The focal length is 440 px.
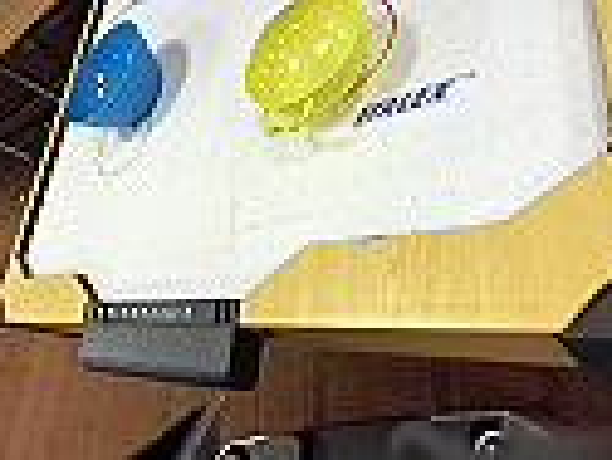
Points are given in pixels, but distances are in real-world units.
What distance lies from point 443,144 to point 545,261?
114mm

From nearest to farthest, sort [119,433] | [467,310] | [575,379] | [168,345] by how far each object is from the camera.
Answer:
[467,310]
[168,345]
[575,379]
[119,433]

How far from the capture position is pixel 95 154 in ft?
2.121

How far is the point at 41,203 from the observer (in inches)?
27.83

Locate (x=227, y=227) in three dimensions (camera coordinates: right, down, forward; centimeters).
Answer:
(-7.6, -0.2, 42.5)

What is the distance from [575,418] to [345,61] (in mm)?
849

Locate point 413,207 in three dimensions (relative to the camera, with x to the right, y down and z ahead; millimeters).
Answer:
(76, -16, 314)

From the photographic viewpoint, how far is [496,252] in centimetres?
25.7

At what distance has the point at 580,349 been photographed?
23.6 cm

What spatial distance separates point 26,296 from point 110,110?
0.948ft

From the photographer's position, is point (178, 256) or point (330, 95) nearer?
point (330, 95)

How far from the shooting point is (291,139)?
41.6 cm

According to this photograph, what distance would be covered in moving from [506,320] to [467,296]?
25 mm

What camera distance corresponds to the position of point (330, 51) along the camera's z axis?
405 millimetres

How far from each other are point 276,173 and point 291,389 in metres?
0.965

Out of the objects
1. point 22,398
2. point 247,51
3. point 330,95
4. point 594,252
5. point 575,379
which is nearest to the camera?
point 594,252

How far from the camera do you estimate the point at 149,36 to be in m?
0.691

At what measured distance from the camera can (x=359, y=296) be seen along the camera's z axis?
0.982 ft

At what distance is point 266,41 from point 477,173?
23.9 cm

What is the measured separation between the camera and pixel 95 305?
46.3cm

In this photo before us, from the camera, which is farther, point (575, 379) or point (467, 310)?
point (575, 379)

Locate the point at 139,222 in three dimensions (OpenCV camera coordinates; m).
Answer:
(-0.199, -0.009, 0.522)

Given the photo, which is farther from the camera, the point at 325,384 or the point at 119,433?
the point at 119,433
